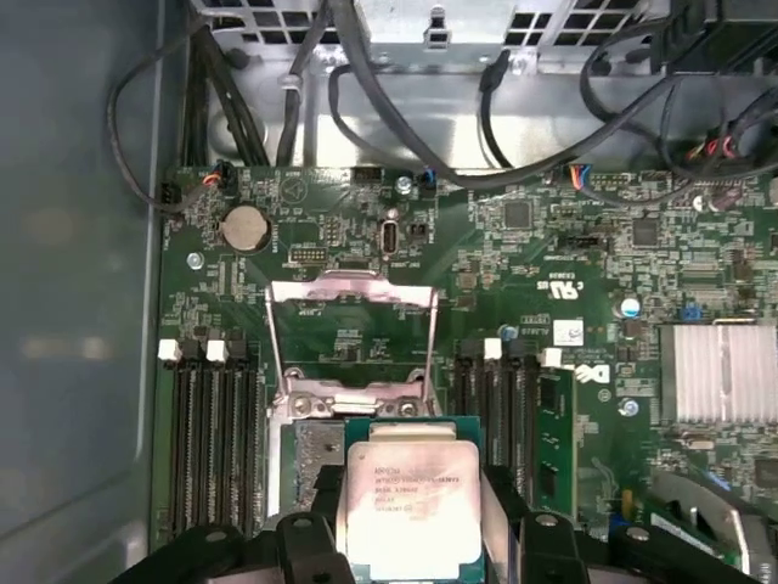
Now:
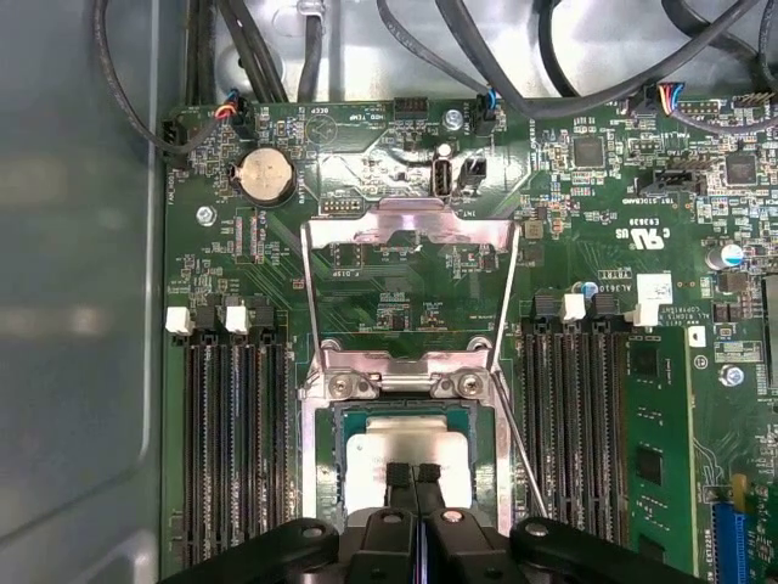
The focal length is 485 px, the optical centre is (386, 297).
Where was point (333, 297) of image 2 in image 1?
[298, 332]
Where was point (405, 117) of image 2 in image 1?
[363, 182]
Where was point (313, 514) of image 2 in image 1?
[276, 511]
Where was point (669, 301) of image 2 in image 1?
[580, 343]
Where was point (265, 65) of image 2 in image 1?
[249, 130]
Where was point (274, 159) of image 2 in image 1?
[252, 216]
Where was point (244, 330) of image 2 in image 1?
[222, 360]
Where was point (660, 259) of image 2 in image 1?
[574, 308]
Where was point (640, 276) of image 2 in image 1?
[556, 322]
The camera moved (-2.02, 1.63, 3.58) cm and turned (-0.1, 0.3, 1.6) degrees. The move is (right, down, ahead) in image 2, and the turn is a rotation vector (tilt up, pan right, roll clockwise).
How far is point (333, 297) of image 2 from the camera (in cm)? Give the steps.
In image 1: (298, 332)
Lens distortion: small
Corrected for the turn = (298, 332) rotated by (0.1, -0.3, -1.6) degrees = (296, 334)
Disparity in x = 296 - 333 = -37 px
Pixels from centre = 296 - 386 = -90 px
Depth = (focal length * move right - pixels from centre * move ahead) / disparity = (485 * (-2.02) - (-90) * 3.58) / (-37) = (-979.7 - (-322.2)) / (-37) = -657.5 / (-37) = 17.8 cm
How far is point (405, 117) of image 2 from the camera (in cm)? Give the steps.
In image 1: (363, 182)
Lens distortion: small
Corrected for the turn = (363, 182) rotated by (0.1, -0.3, -1.6) degrees = (357, 182)
Disparity in y = 182 - 117 = 65 px
Pixels from centre = 182 - 297 = -115 px
Depth = (focal length * move down - pixels from centre * move ahead) / disparity = (485 * 1.63 - (-115) * 3.58) / 65 = (790.55 - (-411.7)) / 65 = 1202.25 / 65 = 18.5 cm
